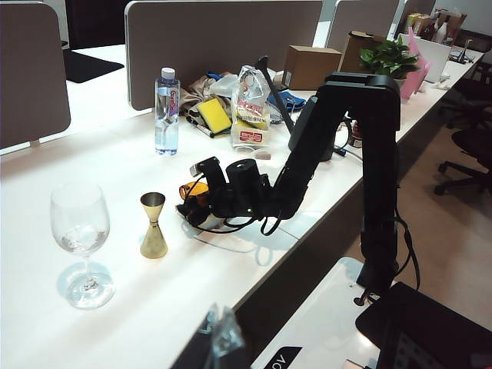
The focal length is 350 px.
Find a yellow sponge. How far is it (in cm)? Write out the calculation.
Position in the image: (212, 113)
Edge pixels: (205, 101), (223, 130)
Size in pixels = sqrt((223 - 205)^2 + (130 - 101)^2) = 34 px
Real size: about 10.7 cm
Distance = focal length * real size / size in pixels = 350 * 10.7 / 34 = 110.1 cm
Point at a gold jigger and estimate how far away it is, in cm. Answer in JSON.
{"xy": [154, 246], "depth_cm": 66.4}
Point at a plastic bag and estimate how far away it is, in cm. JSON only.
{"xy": [250, 111], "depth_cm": 109.8}
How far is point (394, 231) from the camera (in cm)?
60.6
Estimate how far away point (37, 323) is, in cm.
53.1
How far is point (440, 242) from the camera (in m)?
2.108
